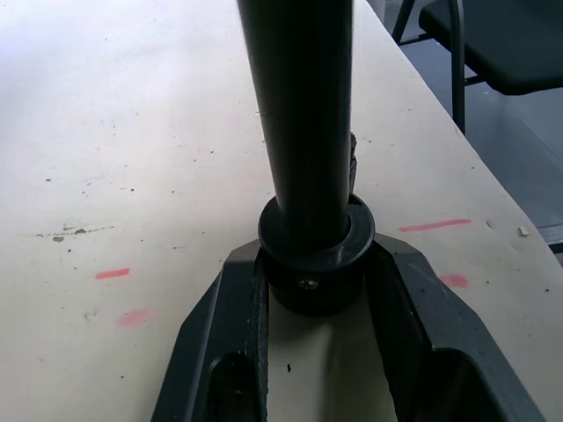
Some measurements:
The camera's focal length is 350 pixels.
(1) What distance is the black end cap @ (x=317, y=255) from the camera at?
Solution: The distance between the lens and the black end cap @ (x=317, y=255) is 7.8 cm.
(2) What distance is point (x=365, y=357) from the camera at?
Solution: The distance between the lens and point (x=365, y=357) is 8.8 cm.
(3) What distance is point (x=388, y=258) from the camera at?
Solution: The distance between the lens and point (x=388, y=258) is 7.7 cm.
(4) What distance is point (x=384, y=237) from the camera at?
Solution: The distance between the lens and point (x=384, y=237) is 8.6 cm.
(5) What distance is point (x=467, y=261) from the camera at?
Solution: The distance between the lens and point (x=467, y=261) is 10.2 cm.
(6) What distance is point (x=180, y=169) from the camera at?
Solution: The distance between the lens and point (x=180, y=169) is 14.6 cm.
